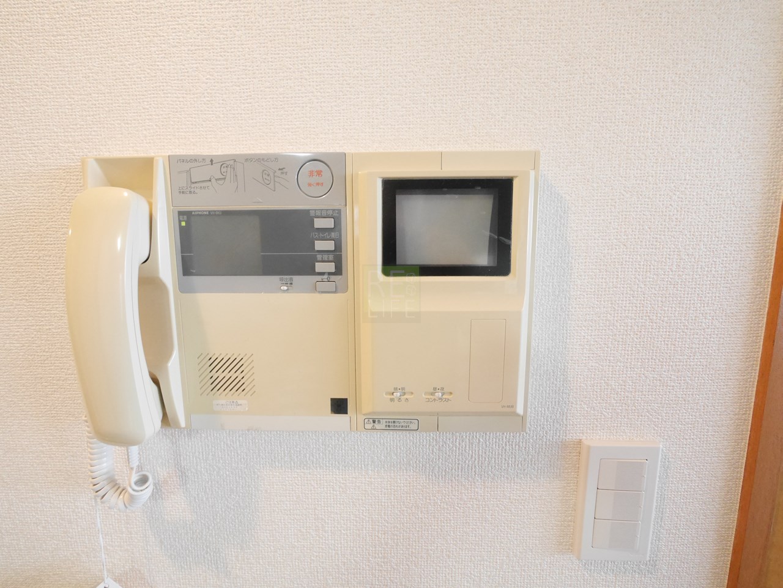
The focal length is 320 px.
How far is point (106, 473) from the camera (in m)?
0.257
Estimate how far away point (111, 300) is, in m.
0.216
